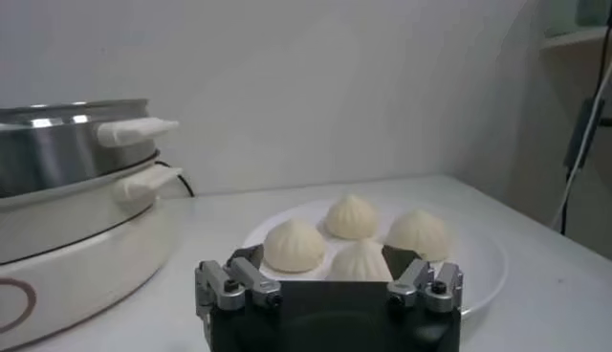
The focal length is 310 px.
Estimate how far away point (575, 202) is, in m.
0.794
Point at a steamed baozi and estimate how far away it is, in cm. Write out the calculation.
Pixel: (294, 243)
Opposite edges: (294, 219), (294, 272)
Apparent size = 272 - 219 = 53 px
Real size ≈ 6.1 cm
Depth = focal length * real size / apparent size = 310 * 6.1 / 53 = 35.7 cm
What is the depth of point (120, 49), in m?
0.619
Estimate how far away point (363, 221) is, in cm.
44.4
